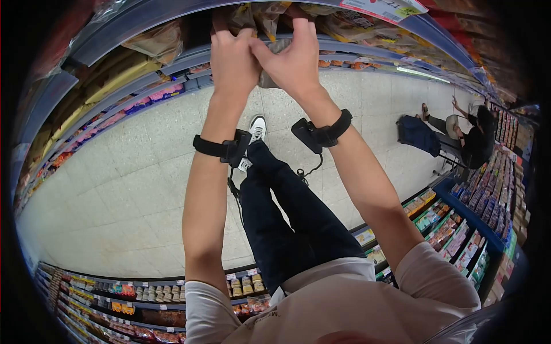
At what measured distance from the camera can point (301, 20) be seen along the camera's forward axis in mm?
180

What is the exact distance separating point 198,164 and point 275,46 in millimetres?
217

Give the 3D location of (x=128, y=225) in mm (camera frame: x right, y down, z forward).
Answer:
(-1312, 481, 1053)

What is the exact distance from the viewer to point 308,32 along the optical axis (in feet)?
0.624

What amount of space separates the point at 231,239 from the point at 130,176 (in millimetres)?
975

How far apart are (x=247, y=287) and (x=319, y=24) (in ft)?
6.289

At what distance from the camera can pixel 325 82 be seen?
1094mm

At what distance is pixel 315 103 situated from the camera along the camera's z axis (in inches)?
9.63

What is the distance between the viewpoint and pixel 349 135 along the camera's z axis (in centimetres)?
25.8

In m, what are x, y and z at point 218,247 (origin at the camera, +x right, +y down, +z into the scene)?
(-0.103, 0.132, 0.270)

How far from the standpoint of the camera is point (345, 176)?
0.984 feet

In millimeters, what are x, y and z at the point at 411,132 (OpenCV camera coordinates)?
(1242, -360, 1285)

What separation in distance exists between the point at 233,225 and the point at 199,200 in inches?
47.50

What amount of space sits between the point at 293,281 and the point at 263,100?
984 mm

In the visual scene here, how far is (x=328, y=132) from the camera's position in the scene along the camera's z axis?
0.262 m

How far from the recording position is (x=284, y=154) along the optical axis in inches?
48.70

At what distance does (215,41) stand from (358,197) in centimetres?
37.0

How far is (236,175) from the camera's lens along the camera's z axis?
1241mm
